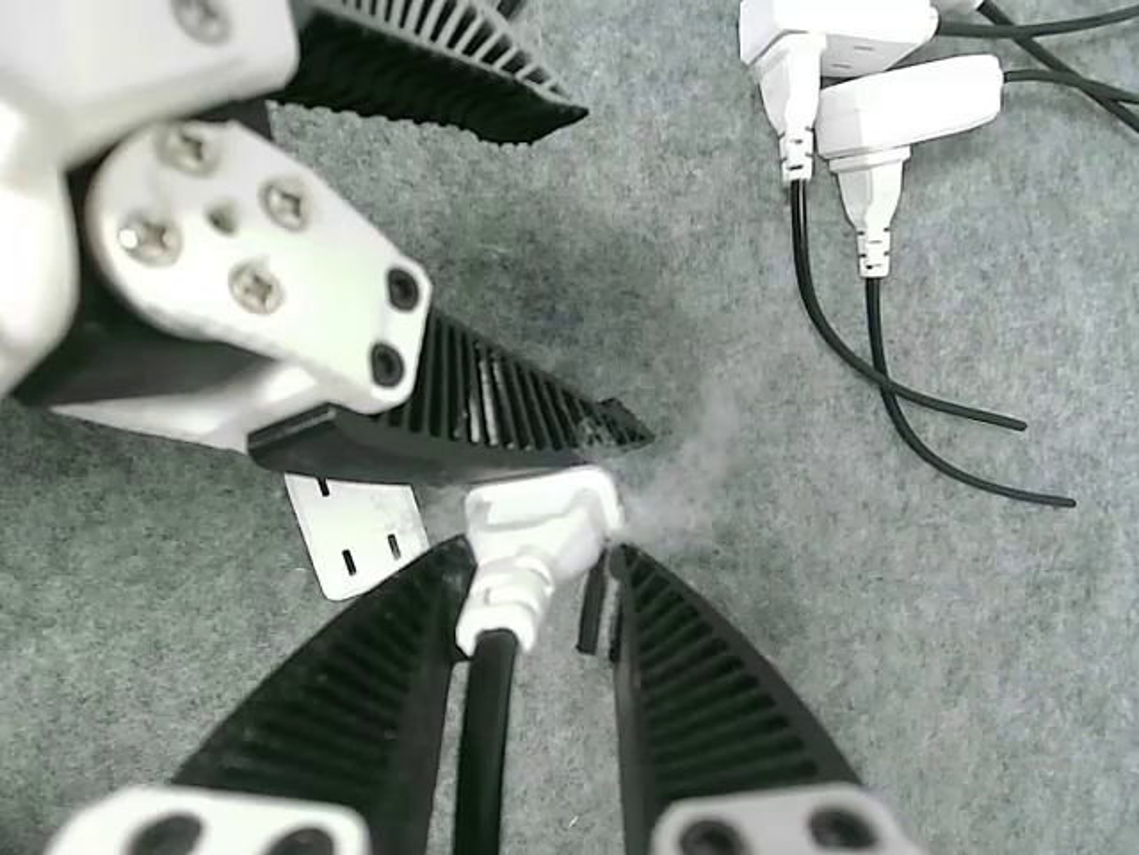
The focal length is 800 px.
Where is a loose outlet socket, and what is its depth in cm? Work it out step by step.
Location: (358, 531)
Edges: (305, 540), (416, 503)
Size in pixels = sqrt((416 - 305)^2 + (540 - 503)^2) = 117 px
Real size ≈ 3.2 cm
Depth = focal length * real size / size in pixels = 800 * 3.2 / 117 = 21.9 cm
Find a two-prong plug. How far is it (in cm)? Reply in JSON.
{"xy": [536, 517], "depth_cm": 13.1}
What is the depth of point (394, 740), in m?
0.090
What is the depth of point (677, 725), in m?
0.091
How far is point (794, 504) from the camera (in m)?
0.272
